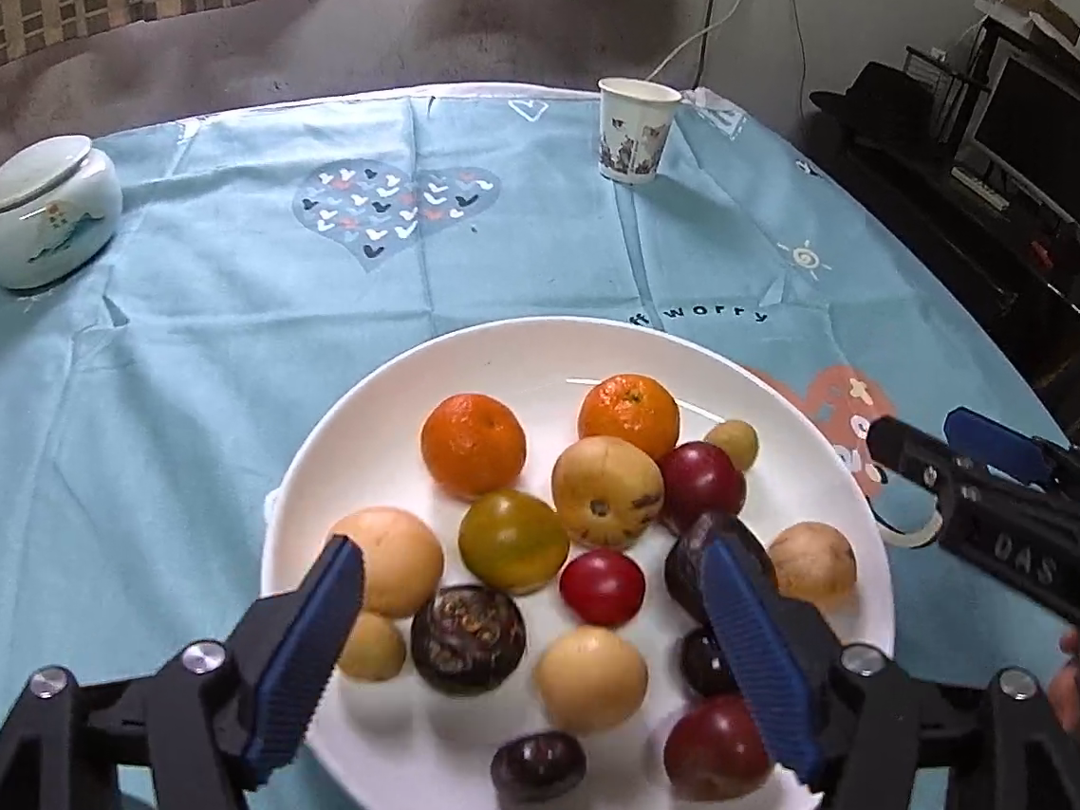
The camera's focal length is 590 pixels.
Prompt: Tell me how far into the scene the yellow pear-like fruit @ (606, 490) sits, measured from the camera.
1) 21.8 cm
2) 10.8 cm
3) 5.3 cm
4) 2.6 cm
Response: 1) 21.8 cm

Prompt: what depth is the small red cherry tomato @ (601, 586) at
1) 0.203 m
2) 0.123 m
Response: 1) 0.203 m

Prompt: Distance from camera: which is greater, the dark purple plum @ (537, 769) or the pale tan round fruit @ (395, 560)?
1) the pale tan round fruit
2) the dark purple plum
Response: 1) the pale tan round fruit

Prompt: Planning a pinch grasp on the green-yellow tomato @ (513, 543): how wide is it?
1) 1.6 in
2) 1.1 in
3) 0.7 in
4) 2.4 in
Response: 1) 1.6 in

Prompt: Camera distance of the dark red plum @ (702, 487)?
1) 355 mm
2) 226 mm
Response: 2) 226 mm

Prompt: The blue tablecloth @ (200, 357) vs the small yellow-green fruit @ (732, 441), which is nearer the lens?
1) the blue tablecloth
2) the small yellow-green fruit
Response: 2) the small yellow-green fruit

